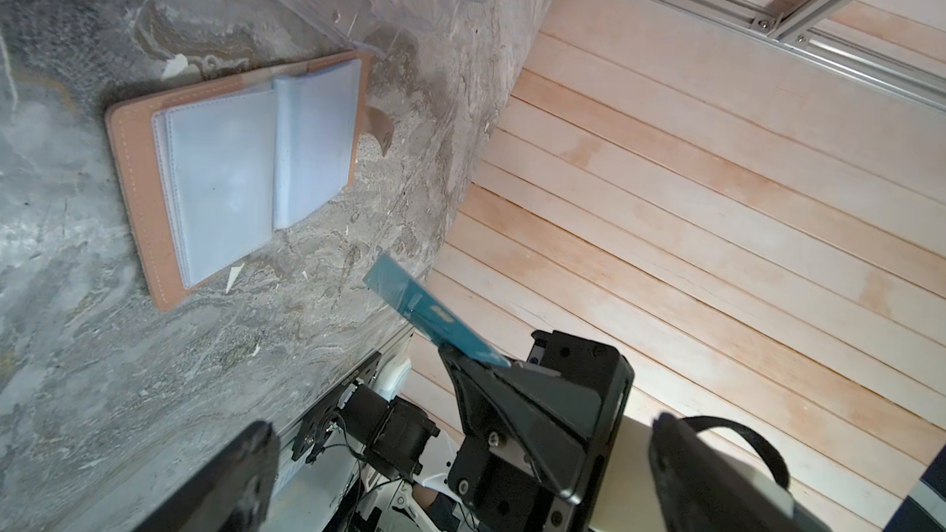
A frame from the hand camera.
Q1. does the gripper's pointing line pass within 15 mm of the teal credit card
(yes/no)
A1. no

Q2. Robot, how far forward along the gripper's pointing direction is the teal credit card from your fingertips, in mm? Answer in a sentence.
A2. That'd be 60 mm.

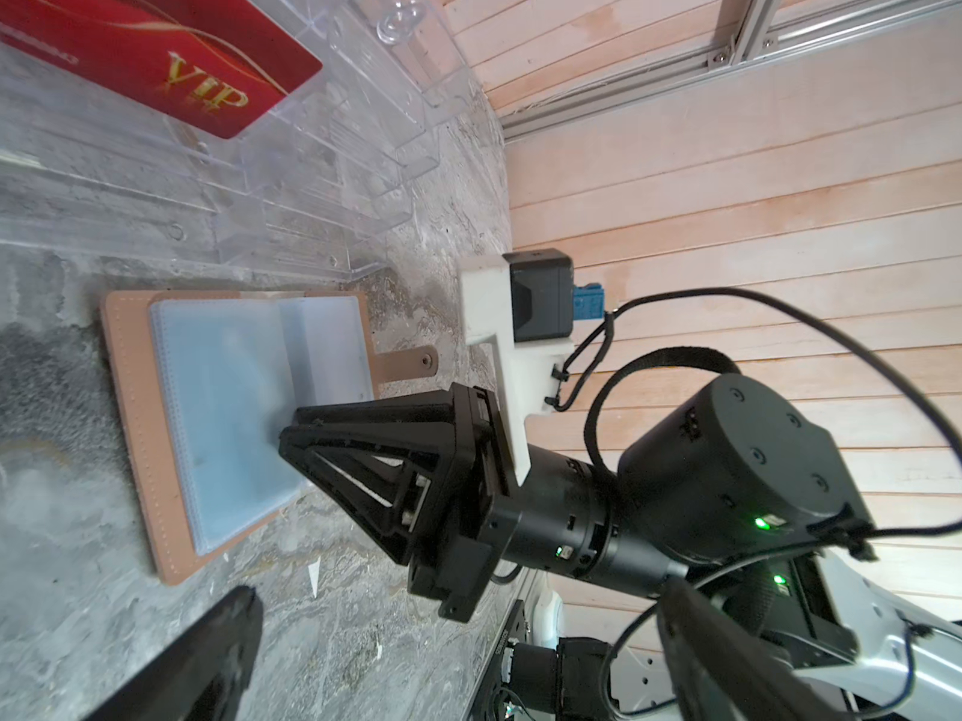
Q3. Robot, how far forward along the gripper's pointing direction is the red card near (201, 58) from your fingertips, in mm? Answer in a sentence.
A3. That'd be 89 mm.

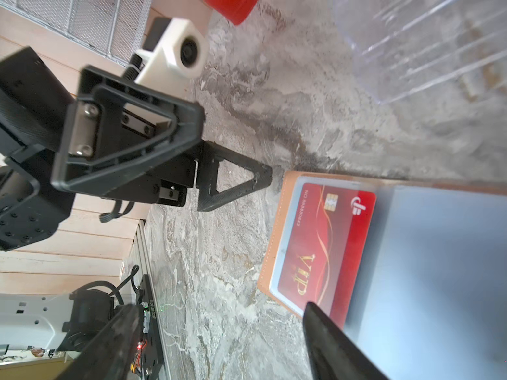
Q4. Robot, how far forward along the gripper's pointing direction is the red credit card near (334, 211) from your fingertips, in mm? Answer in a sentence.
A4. That'd be 69 mm.

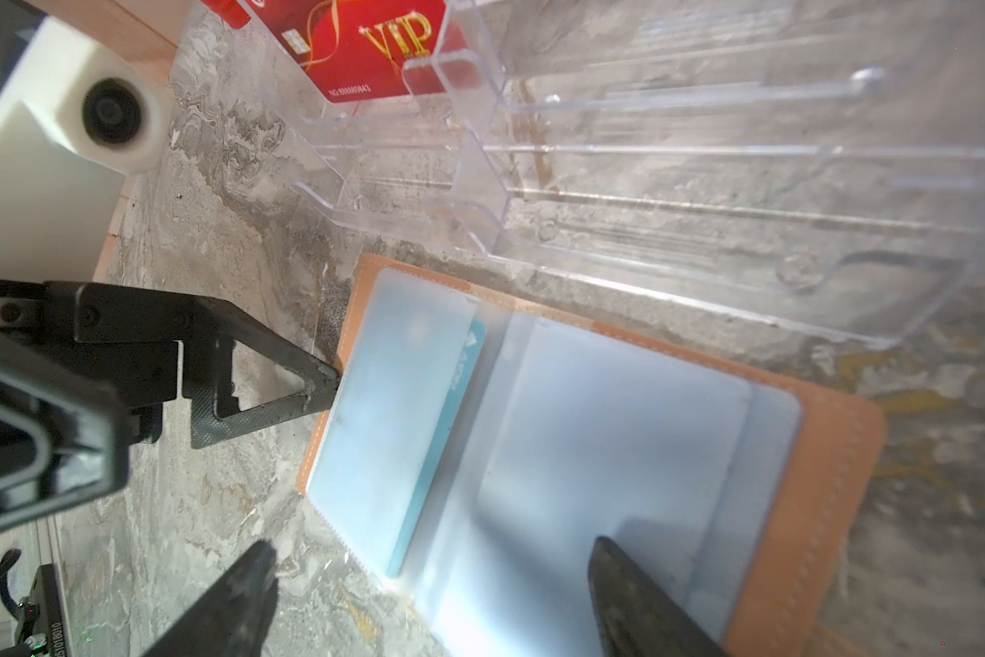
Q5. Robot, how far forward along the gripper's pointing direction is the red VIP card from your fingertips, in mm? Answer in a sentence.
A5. That'd be 102 mm.

